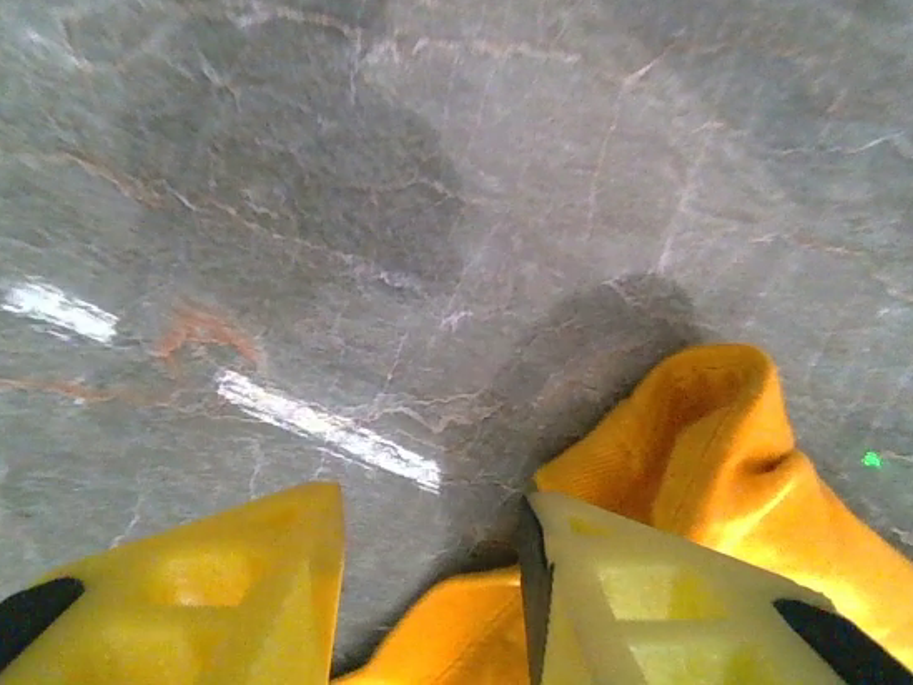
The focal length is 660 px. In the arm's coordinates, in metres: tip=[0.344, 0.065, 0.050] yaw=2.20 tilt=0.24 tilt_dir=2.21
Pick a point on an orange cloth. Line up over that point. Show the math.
Orange cloth: at (694, 459)
Where the gripper would land: (384, 383)
Gap right in the picture ≈ 0.058 m
Gap up in the picture ≈ -0.017 m
Picture right, in the arm's axes = (cos(yaw), sin(yaw)) = (cos(2.20), sin(2.20)) = (-0.589, 0.808)
Picture up, in the arm's axes = (-sin(yaw), cos(yaw)) = (-0.808, -0.589)
Move = gap right × picture right + gap up × picture up = 0.058 × (-0.589, 0.808) + (-0.017) × (-0.808, -0.589) = (-0.020, 0.057) m
New position = tip + move = (0.344, 0.065) + (-0.020, 0.057) = (0.324, 0.122) m
Distance to move = √((-0.020)² + 0.057²) = 0.060 m
Lined up before the move (within 0.02 m)? 0.060 ≥ 0.02, so no
